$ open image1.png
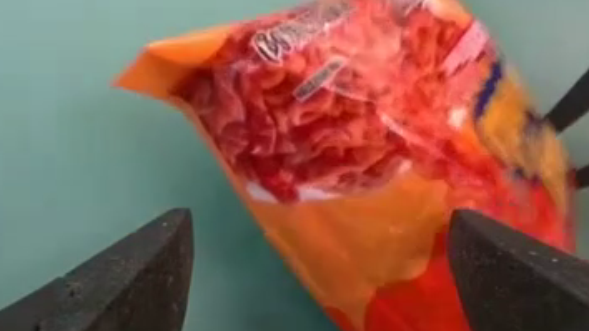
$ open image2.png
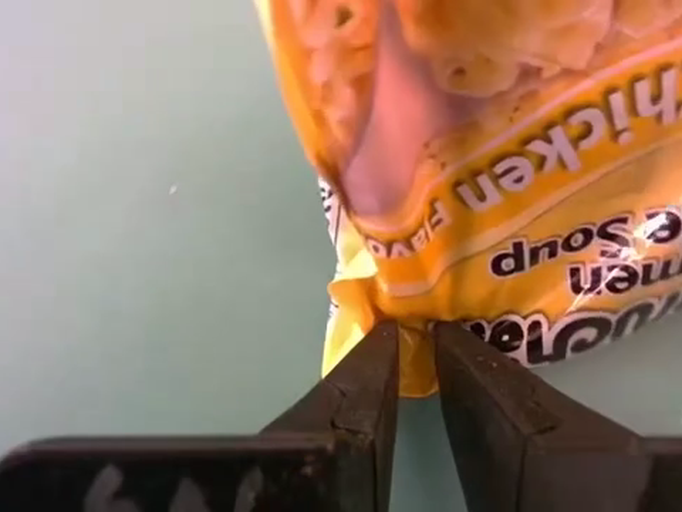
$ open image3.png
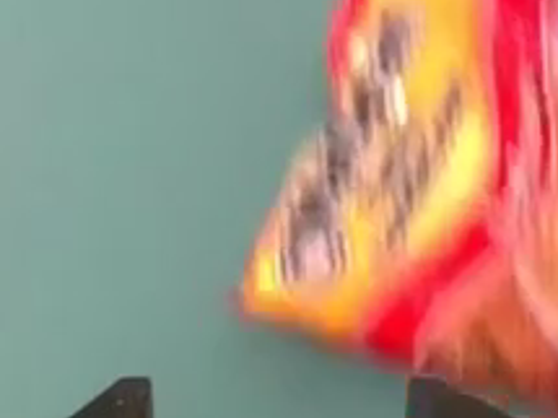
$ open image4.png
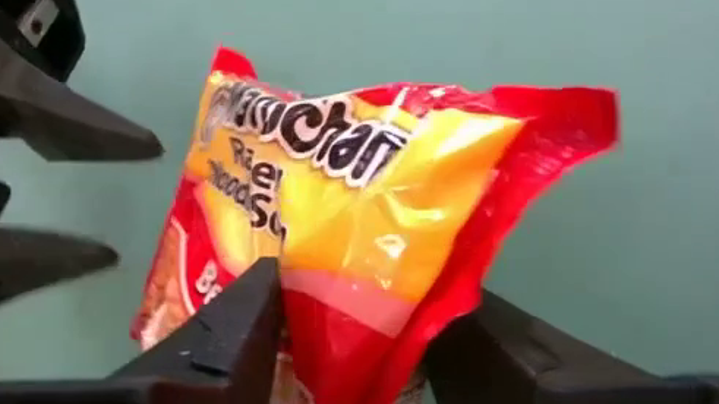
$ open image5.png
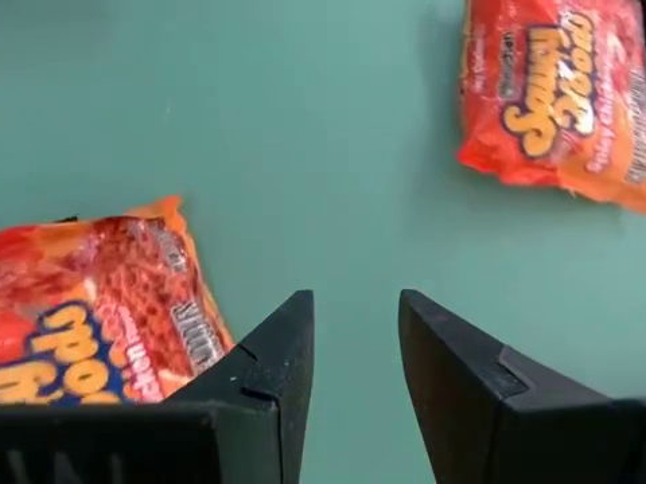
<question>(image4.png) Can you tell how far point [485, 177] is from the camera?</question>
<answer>About 74 mm.</answer>
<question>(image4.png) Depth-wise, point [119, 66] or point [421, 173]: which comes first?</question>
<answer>Point [421, 173] is closer to the camera.</answer>
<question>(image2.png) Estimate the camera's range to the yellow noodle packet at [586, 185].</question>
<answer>The depth is 94 mm.</answer>
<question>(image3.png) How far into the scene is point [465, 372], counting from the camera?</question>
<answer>Somewhere near 246 mm.</answer>
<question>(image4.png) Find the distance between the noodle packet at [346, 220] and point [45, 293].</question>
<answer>I get 254 mm.</answer>
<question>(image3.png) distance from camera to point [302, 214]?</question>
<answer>255 mm from the camera.</answer>
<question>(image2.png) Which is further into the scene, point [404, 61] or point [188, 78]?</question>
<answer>Point [188, 78], it's more distant.</answer>
